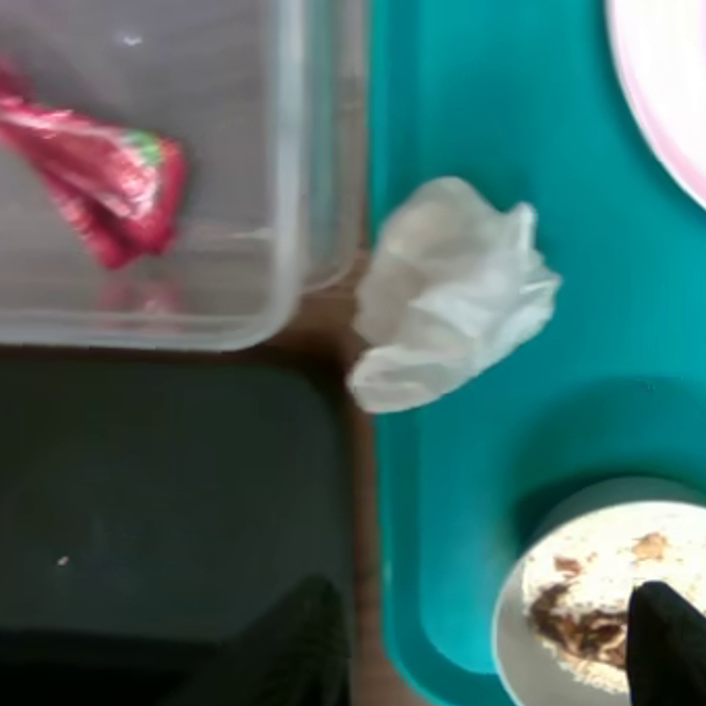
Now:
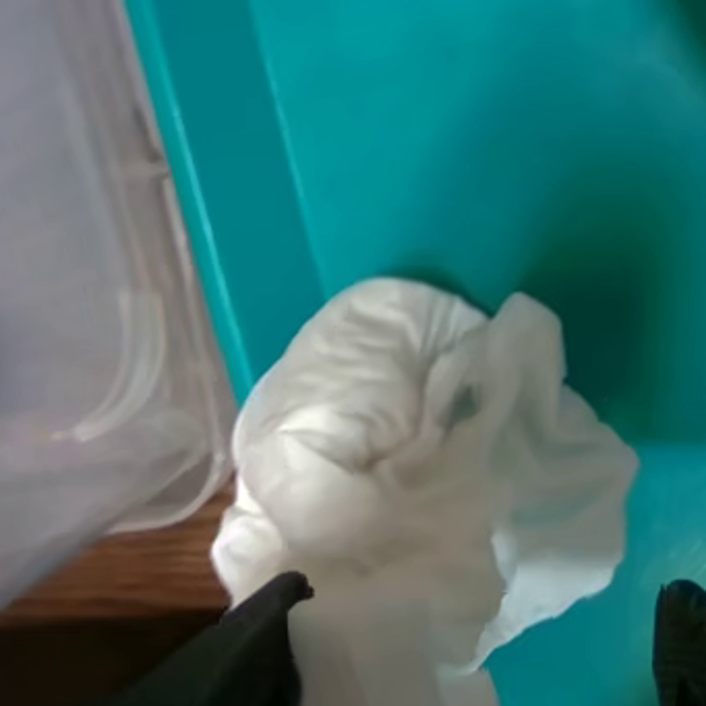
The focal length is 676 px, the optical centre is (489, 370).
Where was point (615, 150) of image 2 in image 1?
[574, 155]
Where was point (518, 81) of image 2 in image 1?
[538, 113]
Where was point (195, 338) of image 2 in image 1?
[345, 196]
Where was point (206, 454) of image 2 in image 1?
[331, 258]
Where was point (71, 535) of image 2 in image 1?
[232, 291]
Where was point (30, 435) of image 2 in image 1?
[222, 229]
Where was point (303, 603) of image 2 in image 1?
on the gripper
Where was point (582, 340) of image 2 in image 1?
[540, 238]
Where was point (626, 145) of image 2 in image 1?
[578, 154]
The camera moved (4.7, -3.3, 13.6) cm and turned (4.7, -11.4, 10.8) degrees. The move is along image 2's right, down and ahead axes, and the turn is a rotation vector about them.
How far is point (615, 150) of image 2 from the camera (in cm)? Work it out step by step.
Same point in image 1: (574, 155)
Lens distortion: small
Corrected for the turn = (574, 155) rotated by (-4.7, 11.4, -10.8) degrees = (673, 182)
Shift in x = 673 - 615 = 58 px
Pixels from centre = 673 - 489 = 184 px
Depth = (focal length · move right - pixels from centre · move ahead) / shift = (676 · 4.7 - 184 · 13.6) / 58 = (3177.2 - 2502.4) / 58 = 674.8 / 58 = 11.6 cm
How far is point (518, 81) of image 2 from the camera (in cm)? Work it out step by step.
Same point in image 1: (538, 113)
Lens distortion: small
Corrected for the turn = (538, 113) rotated by (-4.7, 11.4, -10.8) degrees = (628, 151)
Shift in x = 628 - 518 = 110 px
Pixels from centre = 628 - 489 = 139 px
Depth = (focal length · move right - pixels from centre · move ahead) / shift = (676 · 4.7 - 139 · 13.6) / 110 = (3177.2 - 1890.4) / 110 = 1286.8 / 110 = 11.7 cm
